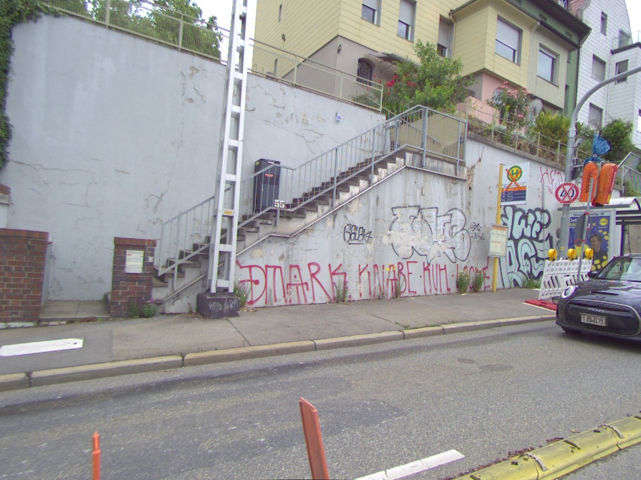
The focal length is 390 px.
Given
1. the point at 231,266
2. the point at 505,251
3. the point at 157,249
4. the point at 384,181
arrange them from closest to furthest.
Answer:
the point at 157,249 < the point at 231,266 < the point at 384,181 < the point at 505,251

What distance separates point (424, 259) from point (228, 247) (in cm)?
542

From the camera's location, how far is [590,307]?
22.2 ft

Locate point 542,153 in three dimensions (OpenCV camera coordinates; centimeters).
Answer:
(823, -310, 1490)

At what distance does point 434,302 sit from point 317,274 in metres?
2.71

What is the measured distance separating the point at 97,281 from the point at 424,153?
27.1 ft

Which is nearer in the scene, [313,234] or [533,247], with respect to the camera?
[313,234]

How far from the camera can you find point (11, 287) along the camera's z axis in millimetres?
5730

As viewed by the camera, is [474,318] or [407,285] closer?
[474,318]

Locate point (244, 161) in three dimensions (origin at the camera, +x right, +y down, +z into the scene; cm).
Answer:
(-181, -180, 941)

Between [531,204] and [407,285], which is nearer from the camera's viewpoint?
[407,285]

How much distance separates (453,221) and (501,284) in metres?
2.67

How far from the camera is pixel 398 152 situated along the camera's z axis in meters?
9.94

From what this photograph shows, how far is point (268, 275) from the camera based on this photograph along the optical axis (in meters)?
7.99

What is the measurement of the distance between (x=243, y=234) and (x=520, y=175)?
7.73 m

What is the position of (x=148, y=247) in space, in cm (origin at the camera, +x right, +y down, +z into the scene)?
(-295, 13, 668)

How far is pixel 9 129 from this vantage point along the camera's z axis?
7066 mm

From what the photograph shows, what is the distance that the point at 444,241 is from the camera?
1071 centimetres

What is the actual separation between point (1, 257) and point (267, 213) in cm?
437

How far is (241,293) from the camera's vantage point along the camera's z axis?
762 cm

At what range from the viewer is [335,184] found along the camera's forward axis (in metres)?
9.31

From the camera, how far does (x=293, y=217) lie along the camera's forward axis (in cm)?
833

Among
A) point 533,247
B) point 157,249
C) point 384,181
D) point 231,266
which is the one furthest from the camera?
point 533,247
